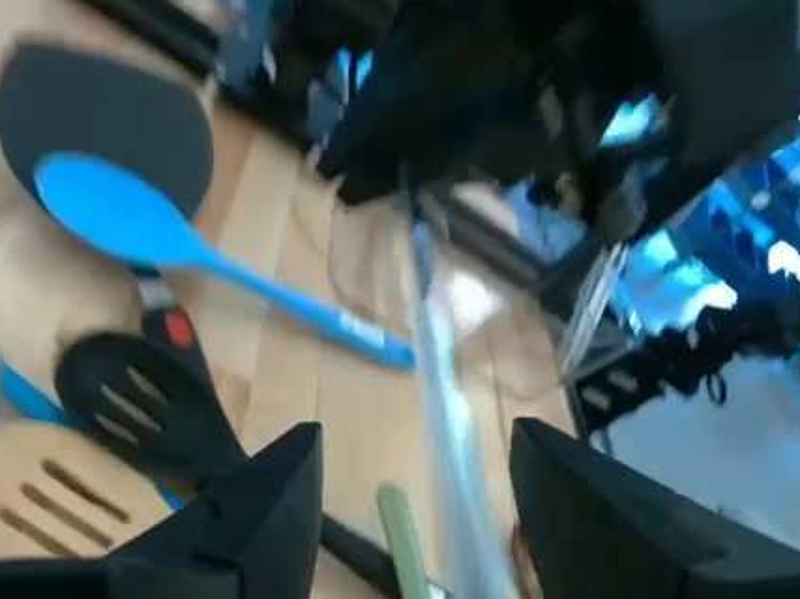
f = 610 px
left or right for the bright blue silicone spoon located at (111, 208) left
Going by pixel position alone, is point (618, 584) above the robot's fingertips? Nope.
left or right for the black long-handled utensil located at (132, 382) left
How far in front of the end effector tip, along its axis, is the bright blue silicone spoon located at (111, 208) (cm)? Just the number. 24.2
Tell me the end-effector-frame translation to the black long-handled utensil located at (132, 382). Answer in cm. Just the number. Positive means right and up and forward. [-11.9, -5.7, 15.8]
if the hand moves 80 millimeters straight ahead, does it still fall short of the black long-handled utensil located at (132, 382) Yep.
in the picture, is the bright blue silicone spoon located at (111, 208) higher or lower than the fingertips Higher.
